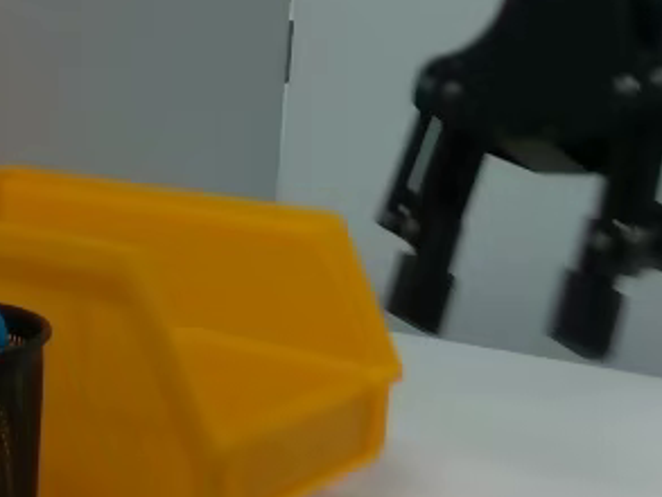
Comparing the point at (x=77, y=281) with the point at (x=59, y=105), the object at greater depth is the point at (x=59, y=105).
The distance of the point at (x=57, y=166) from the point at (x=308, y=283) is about twenty-two centimetres.
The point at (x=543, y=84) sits thirty-eight centimetres from the camera.
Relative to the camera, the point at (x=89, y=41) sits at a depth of seventy-five centimetres.
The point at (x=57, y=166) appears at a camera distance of seventy-four centimetres.
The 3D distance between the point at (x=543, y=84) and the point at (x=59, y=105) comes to forty-one centimetres.
